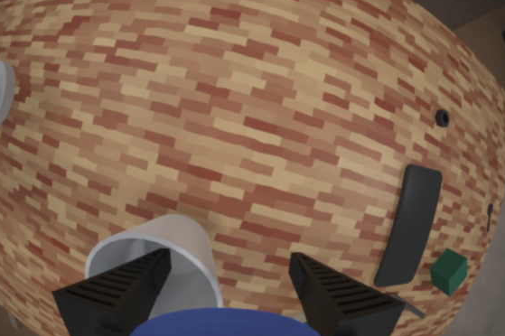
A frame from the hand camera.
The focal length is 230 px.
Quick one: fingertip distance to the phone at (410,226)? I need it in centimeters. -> 20.6 cm
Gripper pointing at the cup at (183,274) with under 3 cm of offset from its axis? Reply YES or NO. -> NO
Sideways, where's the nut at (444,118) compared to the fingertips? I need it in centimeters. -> 25.8 cm right
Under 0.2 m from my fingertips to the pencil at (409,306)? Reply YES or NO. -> NO
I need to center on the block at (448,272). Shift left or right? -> Right
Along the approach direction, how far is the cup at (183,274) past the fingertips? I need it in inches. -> 2.1 in
